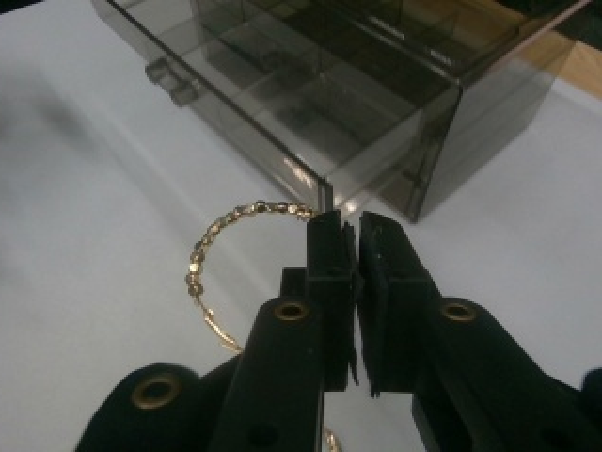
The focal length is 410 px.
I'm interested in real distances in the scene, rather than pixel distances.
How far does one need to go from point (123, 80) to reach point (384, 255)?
33.7 centimetres

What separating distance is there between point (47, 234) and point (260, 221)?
135 millimetres

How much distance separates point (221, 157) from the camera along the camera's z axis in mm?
294

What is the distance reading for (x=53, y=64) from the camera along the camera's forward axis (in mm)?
361

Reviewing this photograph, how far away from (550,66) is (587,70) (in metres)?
0.18

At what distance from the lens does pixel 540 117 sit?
306 millimetres

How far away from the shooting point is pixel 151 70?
0.21m

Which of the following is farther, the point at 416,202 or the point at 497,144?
the point at 497,144

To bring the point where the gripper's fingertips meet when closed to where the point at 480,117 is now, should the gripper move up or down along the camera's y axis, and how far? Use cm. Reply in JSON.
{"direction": "up", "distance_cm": 6.2}

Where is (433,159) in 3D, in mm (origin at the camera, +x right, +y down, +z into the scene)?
(67, -34, 206)

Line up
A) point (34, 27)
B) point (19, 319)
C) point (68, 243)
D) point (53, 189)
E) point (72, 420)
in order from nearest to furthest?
1. point (72, 420)
2. point (19, 319)
3. point (68, 243)
4. point (53, 189)
5. point (34, 27)

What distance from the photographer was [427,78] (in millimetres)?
186

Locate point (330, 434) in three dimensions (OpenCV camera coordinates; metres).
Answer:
(0.014, 0.097, 0.190)

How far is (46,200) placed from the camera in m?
0.28

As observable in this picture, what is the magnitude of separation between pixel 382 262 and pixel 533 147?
0.870ft

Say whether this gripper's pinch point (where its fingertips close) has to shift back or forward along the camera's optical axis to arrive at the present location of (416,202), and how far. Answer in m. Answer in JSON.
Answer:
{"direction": "forward", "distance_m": 0.128}

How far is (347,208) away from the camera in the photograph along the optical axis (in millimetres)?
180

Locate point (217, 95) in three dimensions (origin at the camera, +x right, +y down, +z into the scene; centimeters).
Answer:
(-3.7, -5.8, 18.2)

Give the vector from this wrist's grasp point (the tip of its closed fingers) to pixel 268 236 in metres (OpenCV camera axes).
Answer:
(-0.032, 0.000, 0.143)

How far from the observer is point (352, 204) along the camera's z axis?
0.595 ft

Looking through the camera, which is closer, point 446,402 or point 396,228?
point 446,402

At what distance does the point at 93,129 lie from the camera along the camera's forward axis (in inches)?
12.34

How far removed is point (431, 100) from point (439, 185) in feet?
0.24

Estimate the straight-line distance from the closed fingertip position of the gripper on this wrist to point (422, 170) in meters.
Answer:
0.12

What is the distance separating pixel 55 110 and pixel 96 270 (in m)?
0.16

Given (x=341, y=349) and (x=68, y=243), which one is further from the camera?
(x=68, y=243)

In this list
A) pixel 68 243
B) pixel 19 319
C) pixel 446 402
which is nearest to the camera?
pixel 446 402
